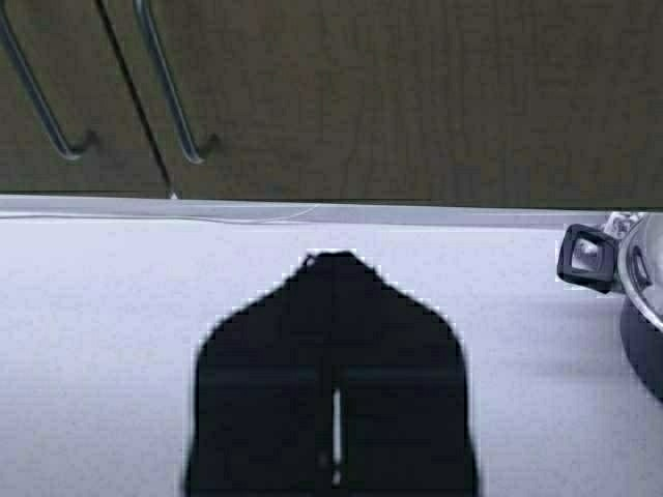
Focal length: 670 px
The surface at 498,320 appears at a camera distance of 72.3 centimeters.
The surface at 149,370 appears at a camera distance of 73.4 centimeters.
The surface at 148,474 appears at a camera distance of 64.4 centimeters.
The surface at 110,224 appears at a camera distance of 92.2 centimeters.
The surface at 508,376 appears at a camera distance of 67.2 centimeters.
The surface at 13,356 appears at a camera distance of 77.2 centimeters.
